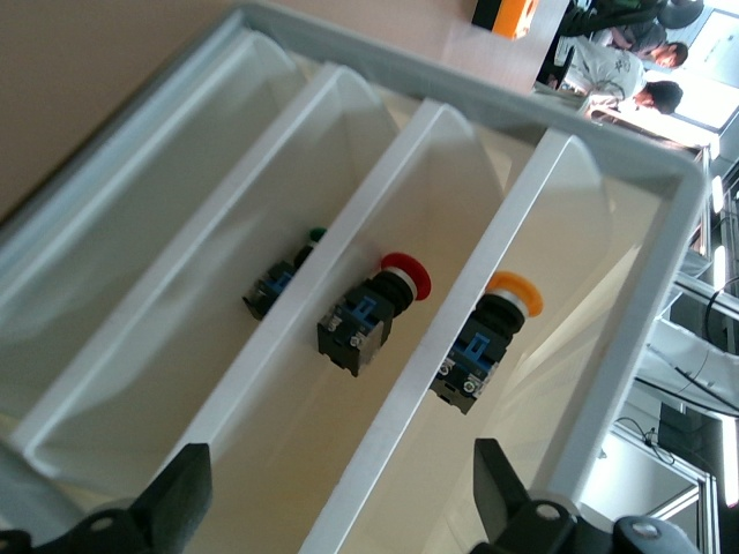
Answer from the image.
Operator: is the red-capped button near (375, 311) further away than 0.4 m from cam
Return a boolean.
Robot: False
Operator: How far does the camera sit from point (494, 488) in metres?
Robot: Approximately 0.12 m
Operator: Depth of point (568, 480) from the viewer in metres?
Robot: Approximately 0.16 m
Operator: distance from camera to point (457, 341) in metres?
Robot: Approximately 0.22 m
Operator: Please compute the straight-line distance between the red-capped button near (375, 311) and point (241, 22). [metres]
Robot: Approximately 0.19 m
Operator: Note to self: check how much farther point (527, 308) is from the camera than point (20, 439). [metres]
Robot: Approximately 0.05 m
Operator: Tell me the distance between the camera and point (241, 22). [metres]
Robot: Approximately 0.27 m
Operator: Are the camera and point (35, 509) separated by more than 0.087 m? Return a boolean.
Robot: True
